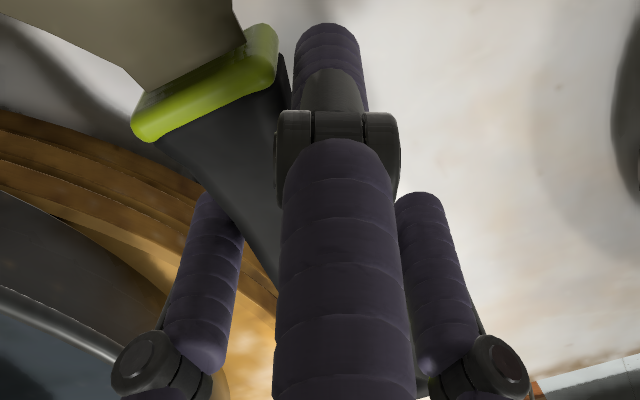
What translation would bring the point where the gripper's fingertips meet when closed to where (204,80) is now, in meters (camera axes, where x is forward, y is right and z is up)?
(-0.028, -0.022, 0.020)

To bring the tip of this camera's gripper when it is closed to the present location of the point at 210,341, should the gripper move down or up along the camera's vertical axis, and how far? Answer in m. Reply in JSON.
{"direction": "down", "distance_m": 0.030}

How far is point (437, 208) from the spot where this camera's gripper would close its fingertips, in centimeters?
3.1

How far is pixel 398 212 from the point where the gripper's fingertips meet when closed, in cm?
2.4

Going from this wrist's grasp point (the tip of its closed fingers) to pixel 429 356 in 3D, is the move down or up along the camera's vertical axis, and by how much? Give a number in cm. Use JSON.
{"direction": "down", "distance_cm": 3.3}

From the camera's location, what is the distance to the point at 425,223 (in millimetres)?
136

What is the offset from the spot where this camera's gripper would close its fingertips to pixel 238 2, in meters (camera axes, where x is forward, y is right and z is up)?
(0.042, -0.026, 0.059)

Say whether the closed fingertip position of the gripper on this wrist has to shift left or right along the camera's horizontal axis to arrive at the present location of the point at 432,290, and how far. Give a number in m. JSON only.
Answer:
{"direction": "right", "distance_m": 0.023}

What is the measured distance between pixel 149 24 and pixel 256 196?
0.127ft

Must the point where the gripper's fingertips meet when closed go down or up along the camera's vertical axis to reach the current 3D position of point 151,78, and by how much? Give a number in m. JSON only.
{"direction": "up", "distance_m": 0.022}

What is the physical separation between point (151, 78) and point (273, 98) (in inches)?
1.01

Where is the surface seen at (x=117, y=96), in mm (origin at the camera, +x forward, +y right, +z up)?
(195, -70, 36)

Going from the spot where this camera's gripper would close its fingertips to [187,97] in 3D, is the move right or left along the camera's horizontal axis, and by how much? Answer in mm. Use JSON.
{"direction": "left", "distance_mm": 25}

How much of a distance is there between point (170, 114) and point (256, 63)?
19 mm

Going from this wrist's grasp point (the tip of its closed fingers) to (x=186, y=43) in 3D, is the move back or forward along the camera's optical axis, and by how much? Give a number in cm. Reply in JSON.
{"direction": "back", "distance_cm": 2.5}

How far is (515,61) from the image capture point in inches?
7.51

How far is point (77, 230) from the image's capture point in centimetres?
17.5

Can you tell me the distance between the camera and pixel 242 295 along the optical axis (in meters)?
0.20

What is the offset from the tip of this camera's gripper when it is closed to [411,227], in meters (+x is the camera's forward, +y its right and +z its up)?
(0.005, 0.021, -0.009)

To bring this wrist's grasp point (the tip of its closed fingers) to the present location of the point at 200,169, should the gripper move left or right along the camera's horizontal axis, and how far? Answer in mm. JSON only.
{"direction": "left", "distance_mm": 25}
